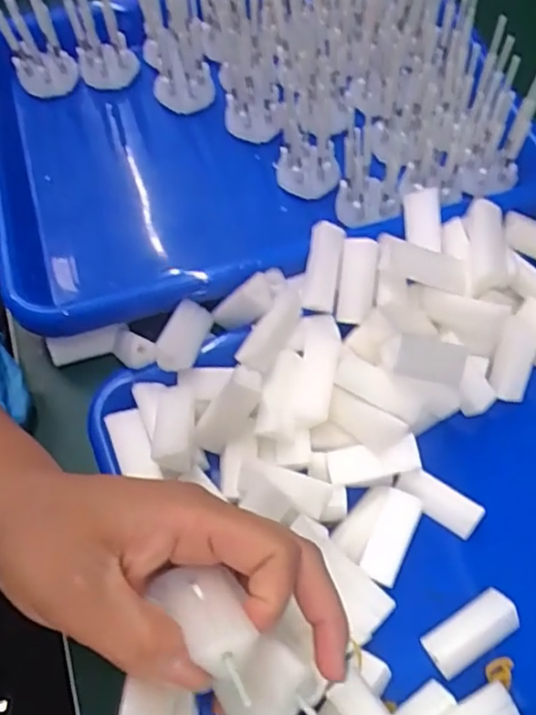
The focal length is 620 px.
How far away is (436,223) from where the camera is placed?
1.180 feet

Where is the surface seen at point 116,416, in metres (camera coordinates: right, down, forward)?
(-0.077, 0.032, 0.323)

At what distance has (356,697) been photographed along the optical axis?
0.256 meters

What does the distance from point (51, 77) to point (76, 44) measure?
27 mm

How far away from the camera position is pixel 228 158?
0.434 m

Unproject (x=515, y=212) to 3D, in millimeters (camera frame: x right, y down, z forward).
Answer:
(146, -84, 363)

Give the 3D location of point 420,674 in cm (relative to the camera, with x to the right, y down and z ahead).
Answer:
(7.2, 15.1, 27.7)

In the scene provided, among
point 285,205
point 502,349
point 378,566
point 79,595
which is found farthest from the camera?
point 285,205

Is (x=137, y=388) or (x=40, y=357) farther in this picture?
(x=40, y=357)

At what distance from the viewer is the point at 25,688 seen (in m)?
0.273

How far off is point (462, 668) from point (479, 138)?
30.7 cm

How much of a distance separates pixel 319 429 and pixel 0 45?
32.5 cm

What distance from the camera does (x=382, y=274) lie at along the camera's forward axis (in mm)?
336

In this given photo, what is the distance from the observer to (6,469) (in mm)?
242

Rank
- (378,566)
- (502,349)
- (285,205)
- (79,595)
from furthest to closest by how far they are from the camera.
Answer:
1. (285,205)
2. (502,349)
3. (378,566)
4. (79,595)

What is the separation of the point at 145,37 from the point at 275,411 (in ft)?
0.973

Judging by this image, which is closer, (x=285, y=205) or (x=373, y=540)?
(x=373, y=540)

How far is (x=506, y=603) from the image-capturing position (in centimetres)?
28.1

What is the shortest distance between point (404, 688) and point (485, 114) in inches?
12.81

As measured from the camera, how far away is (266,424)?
0.310 m

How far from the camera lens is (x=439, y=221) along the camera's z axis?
358 millimetres

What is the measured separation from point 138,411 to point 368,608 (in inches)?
5.99
